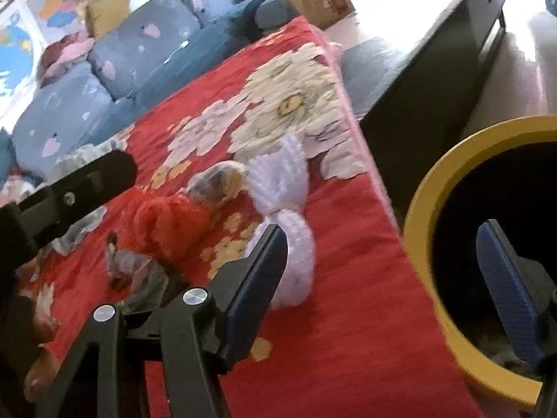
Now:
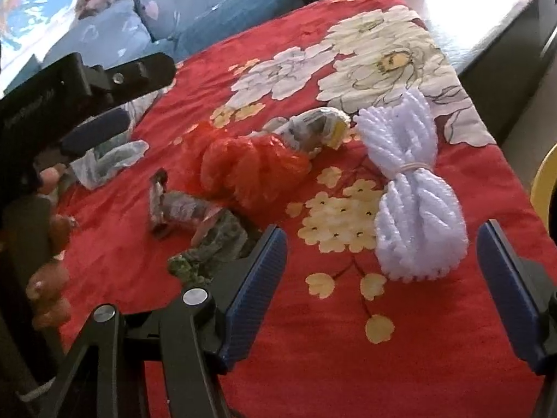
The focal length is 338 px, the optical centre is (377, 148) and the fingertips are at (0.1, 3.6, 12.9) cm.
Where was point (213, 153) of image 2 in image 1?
[140, 215]
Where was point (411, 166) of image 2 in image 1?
[276, 208]
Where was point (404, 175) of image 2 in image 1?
[269, 217]
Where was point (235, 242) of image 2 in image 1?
[161, 287]
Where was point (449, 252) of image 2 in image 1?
[302, 283]
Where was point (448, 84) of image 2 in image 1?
[331, 120]
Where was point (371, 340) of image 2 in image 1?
[255, 358]
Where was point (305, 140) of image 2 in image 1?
[210, 193]
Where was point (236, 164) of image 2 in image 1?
[156, 221]
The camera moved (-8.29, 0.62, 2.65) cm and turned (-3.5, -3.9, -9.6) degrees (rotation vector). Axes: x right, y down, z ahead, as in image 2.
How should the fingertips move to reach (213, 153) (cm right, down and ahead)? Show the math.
Match in image 1: (140, 215)
Lens distortion: too large to triangulate
Depth ≈ 25.4 cm
Right of the camera ≈ -13.4 cm
Down from the camera ≈ 0.4 cm
From the fingertips = (right, down, depth) - fingertips = (-13.4, 0.4, 25.4) - (0.1, 3.6, 12.9) = (-13.5, -3.2, 12.5) cm
Is that point where the fingertips would close? no
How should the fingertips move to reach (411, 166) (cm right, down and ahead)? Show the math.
Match in image 1: (276, 208)
Lens distortion: small
Corrected for the turn = (276, 208) rotated by (3.5, 3.9, 9.6) degrees = (295, 171)
Shift in x = 295 - 411 = -116 px
Pixels from centre = 295 - 377 = -82 px
Depth = (focal length × move right - pixels from centre × move ahead) / shift = (338 × (-8.29) - (-82) × 2.65) / (-116) = (-2802.02 - (-217.3)) / (-116) = -2584.72 / (-116) = 22.3 cm
Right of the camera = (x - centre x) × depth / focal length = (411 - 377) × 22.3 / 338 = 2.2 cm
Down from the camera = (y - centre y) × depth / focal length = (166 - 148) × 22.3 / 338 = 1.2 cm
From the fingertips = (right, down, depth) - fingertips = (2.2, 1.2, 22.3) - (0.1, 3.6, 12.9) = (2.1, -2.4, 9.4) cm
Is that point where the fingertips would close? no
